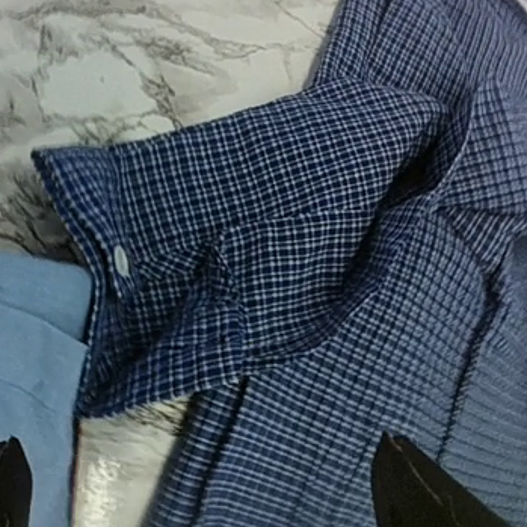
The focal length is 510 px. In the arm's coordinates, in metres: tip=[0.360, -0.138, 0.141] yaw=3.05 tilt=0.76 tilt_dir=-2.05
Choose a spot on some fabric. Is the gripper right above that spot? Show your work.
Fabric: at (343, 260)
Going straight down, the gripper lands at: (120, 412)
Gap right in the picture ≈ 0.112 m
Gap up in the picture ≈ 0.063 m
Picture right, in the arm's axes = (cos(yaw), sin(yaw)) = (cos(3.05), sin(3.05)) = (-0.996, 0.091)
Picture up, in the arm's axes = (-sin(yaw), cos(yaw)) = (-0.091, -0.996)
Move = gap right × picture right + gap up × picture up = 0.112 × (-0.996, 0.091) + 0.063 × (-0.091, -0.996) = (-0.117, -0.053) m
Target = tip + move = (0.360, -0.138) + (-0.117, -0.053) = (0.243, -0.191) m
Distance to move = √((-0.117)² + (-0.053)²) = 0.128 m
Lined up (within 0.02 m)? 0.128 ≥ 0.02, so no
